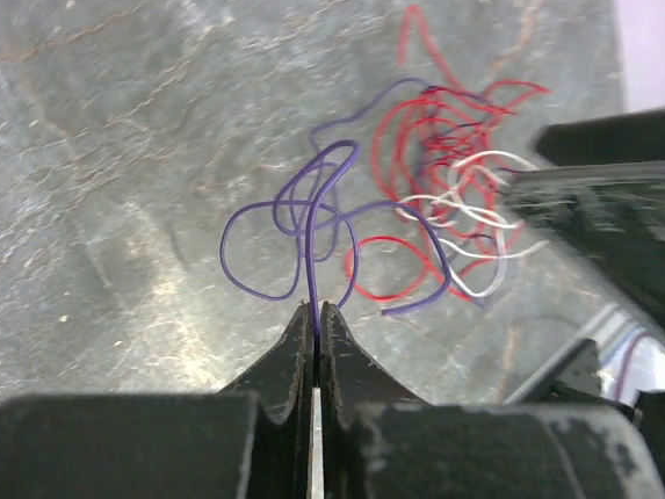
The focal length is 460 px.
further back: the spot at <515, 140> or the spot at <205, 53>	The spot at <515, 140>.
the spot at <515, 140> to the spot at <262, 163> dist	244 millimetres.
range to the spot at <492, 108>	367 millimetres.
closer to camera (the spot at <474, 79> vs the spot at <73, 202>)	The spot at <73, 202>.
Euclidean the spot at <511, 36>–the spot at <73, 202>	356 millimetres.
